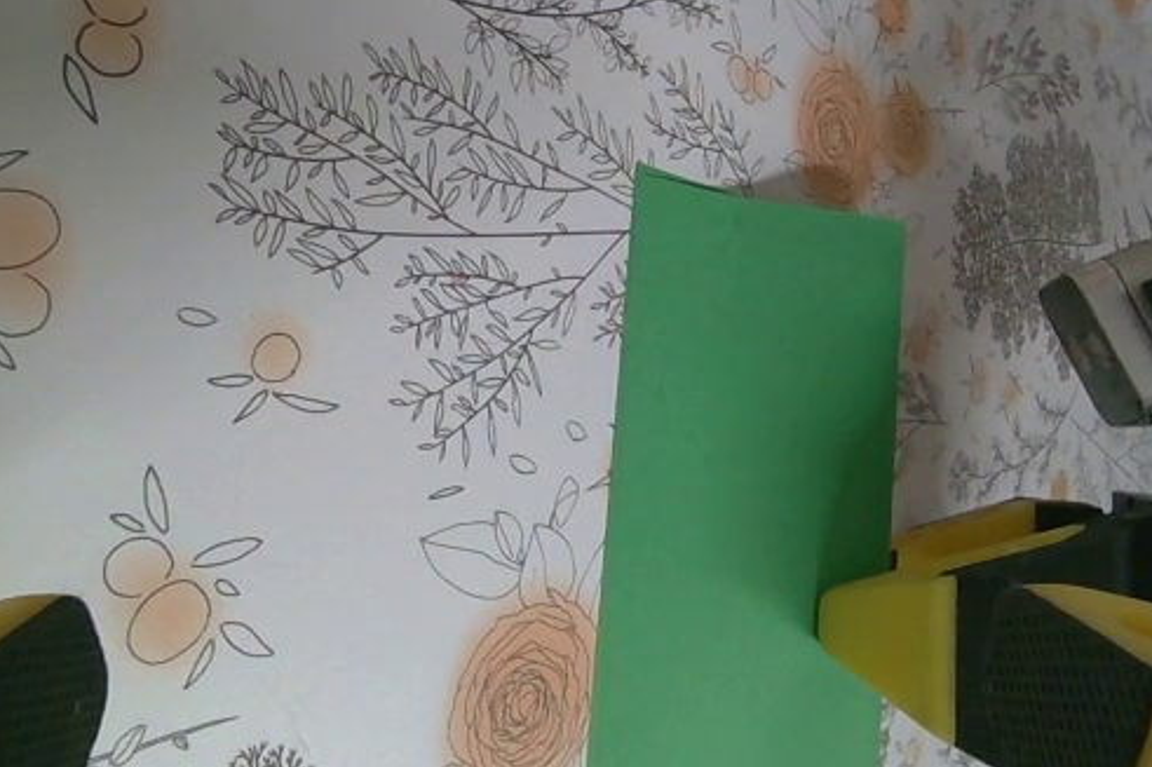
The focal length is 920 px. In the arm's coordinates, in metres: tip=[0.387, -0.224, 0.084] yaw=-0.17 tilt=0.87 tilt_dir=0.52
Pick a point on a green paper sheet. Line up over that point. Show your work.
Green paper sheet: at (733, 732)
Going straight down, the gripper lands at: (251, 538)
Error right in the picture ≈ 0.122 m
Error up in the picture ≈ -0.063 m
Picture right, in the arm's axes = (cos(yaw), sin(yaw)) = (cos(-0.17), sin(-0.17)) = (0.986, -0.169)
Picture up, in the arm's axes = (-sin(yaw), cos(yaw)) = (0.169, 0.986)
Move = error right × picture right + error up × picture up = 0.122 × (0.986, -0.169) + (-0.063) × (0.169, 0.986) = (0.110, -0.083) m
New position = tip + move = (0.387, -0.224) + (0.110, -0.083) = (0.497, -0.307) m
Distance to move = √(0.110² + (-0.083)²) = 0.138 m
Lined up to begin with (within 0.02 m)? 0.138 ≥ 0.02, so no
